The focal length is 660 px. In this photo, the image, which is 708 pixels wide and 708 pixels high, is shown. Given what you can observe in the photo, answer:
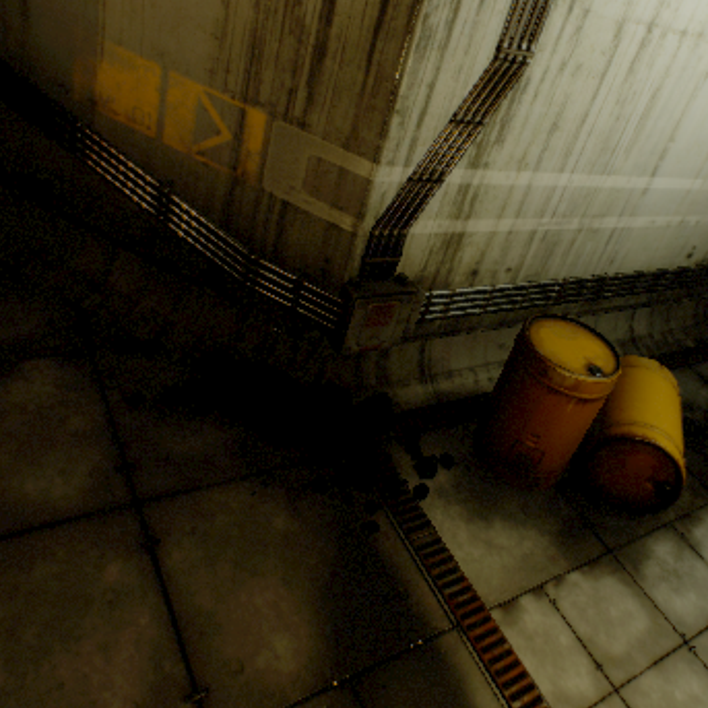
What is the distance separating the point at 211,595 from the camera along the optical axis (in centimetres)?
408

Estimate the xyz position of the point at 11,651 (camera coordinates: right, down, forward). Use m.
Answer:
(-1.66, 1.44, 3.66)

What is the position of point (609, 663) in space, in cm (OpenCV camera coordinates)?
(165, 196, 423)

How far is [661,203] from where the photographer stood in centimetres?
610

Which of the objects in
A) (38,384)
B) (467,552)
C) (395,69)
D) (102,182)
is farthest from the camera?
(102,182)

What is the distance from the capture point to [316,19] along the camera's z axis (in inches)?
158

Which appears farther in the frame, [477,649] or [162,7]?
[162,7]

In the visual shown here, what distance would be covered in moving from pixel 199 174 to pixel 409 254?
5.55 feet

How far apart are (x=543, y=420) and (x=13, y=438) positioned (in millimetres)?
3559

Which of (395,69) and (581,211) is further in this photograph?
(581,211)

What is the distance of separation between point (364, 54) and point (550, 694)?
159 inches

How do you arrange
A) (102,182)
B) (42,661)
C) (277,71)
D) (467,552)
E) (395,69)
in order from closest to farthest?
(42,661) → (395,69) → (277,71) → (467,552) → (102,182)

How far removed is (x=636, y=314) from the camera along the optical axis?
7.29 meters

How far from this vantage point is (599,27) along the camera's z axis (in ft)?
14.2

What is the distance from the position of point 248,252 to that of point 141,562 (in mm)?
2227

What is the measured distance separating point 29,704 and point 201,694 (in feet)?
2.53

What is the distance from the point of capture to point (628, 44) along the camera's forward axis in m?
4.55

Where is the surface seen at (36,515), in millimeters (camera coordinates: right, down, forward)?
(-1824, 912, 4246)

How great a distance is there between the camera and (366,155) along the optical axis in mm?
4316

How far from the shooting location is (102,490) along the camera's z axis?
14.6 feet

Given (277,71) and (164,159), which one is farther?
(164,159)

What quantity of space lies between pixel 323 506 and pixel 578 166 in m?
3.36

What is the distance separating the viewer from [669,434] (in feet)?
16.2
